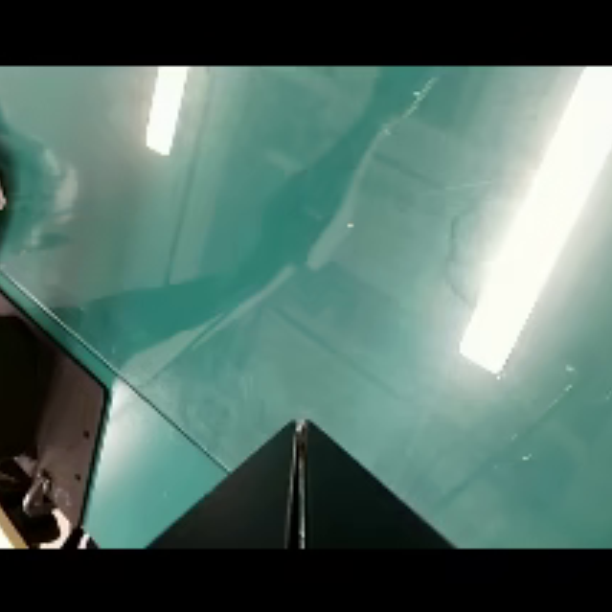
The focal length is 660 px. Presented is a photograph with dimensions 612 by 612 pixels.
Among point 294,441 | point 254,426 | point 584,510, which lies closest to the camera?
point 294,441

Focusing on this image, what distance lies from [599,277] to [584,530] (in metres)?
0.126

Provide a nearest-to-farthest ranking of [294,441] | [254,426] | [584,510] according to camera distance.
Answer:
[294,441]
[584,510]
[254,426]

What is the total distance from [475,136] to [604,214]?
73 mm

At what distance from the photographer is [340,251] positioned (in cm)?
39.9

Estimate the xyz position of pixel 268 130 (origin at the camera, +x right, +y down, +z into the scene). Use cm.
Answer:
(-2.4, -11.0, 42.2)

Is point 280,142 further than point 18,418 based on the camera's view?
No

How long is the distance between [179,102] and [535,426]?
315 millimetres

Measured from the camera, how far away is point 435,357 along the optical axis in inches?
14.56

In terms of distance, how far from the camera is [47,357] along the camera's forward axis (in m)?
0.621

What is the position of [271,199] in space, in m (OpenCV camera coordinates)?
(-0.022, -0.068, 0.427)

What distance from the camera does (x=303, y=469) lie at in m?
0.139

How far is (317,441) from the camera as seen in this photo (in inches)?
5.91

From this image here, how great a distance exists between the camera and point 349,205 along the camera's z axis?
391mm

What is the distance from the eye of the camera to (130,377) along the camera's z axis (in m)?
0.547

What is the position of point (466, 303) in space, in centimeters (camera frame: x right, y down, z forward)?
(8.5, -0.1, 35.4)

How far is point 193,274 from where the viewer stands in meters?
0.482

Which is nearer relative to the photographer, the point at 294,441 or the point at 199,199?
the point at 294,441

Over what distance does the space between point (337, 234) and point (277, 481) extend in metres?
0.283

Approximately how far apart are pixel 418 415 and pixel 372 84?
0.611 ft

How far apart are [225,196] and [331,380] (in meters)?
0.146

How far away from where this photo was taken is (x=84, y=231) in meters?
0.557

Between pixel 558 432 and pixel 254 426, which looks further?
pixel 254 426
